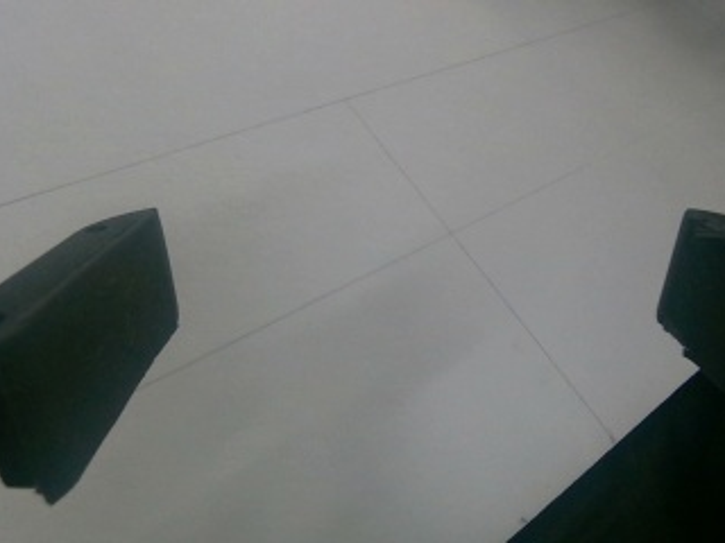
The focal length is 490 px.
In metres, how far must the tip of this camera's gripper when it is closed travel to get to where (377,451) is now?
0.093

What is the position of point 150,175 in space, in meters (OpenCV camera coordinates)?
(-0.090, -0.041, 0.213)

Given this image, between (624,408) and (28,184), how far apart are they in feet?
0.840

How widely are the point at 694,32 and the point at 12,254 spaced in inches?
17.20

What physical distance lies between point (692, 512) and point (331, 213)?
0.597ft

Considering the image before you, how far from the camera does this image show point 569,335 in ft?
0.674

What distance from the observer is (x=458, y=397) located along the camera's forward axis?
0.607 feet

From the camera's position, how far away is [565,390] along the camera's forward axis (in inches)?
7.60

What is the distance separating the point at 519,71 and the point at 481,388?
0.657 ft

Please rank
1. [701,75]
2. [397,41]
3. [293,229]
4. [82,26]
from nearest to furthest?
[293,229] → [82,26] → [397,41] → [701,75]

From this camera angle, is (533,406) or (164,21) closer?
(533,406)

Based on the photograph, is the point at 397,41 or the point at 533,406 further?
the point at 397,41

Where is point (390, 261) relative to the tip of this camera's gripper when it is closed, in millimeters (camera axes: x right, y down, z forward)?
(3, 0, 103)

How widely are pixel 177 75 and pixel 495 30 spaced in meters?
0.193

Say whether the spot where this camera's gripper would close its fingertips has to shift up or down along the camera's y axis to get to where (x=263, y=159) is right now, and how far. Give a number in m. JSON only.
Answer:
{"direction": "up", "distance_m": 0.047}

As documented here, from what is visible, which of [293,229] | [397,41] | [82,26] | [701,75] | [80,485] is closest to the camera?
[80,485]

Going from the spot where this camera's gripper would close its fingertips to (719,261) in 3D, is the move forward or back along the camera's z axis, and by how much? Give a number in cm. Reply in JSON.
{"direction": "back", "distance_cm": 3.6}

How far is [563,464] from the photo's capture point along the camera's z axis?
0.178 metres

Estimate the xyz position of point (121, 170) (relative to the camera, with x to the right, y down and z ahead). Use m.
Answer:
(-0.102, -0.043, 0.212)

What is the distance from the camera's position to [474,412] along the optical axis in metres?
0.183

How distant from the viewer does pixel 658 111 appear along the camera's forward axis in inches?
11.49

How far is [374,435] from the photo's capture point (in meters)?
0.173

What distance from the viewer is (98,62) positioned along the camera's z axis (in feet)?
0.788

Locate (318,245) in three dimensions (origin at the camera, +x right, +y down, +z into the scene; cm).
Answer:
(-1.8, -1.1, 20.9)

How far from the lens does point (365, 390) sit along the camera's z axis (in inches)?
7.12

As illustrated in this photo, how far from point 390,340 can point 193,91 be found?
0.507 feet
